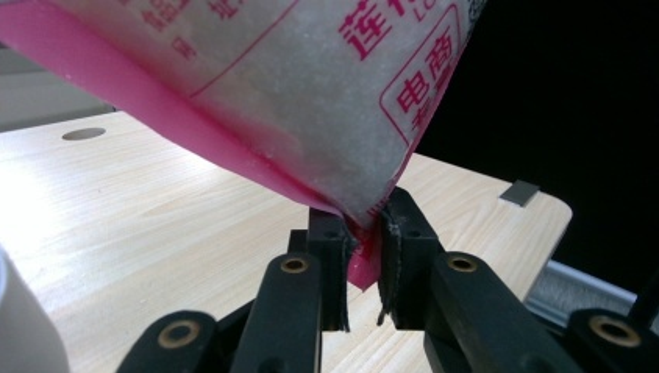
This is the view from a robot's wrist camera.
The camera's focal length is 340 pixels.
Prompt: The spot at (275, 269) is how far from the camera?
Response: 7.0 cm.

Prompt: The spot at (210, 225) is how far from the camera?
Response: 25.6 cm.

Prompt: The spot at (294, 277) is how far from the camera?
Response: 6.8 cm.

